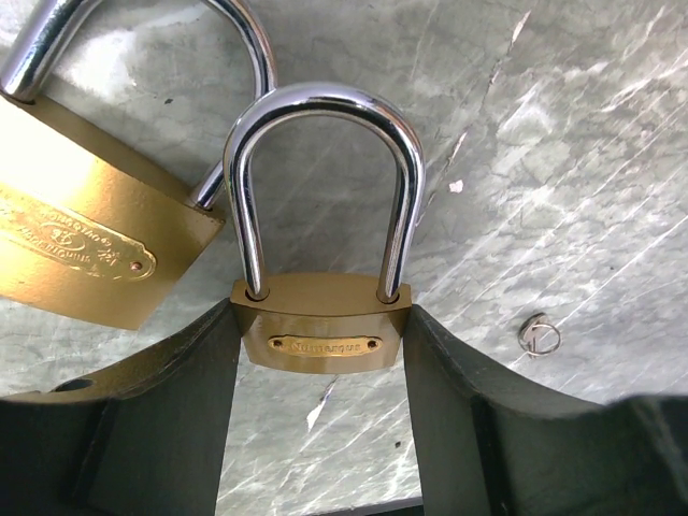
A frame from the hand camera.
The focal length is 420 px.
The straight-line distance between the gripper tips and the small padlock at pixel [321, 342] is 17 millimeters.
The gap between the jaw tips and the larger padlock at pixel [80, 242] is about 78 millimeters.
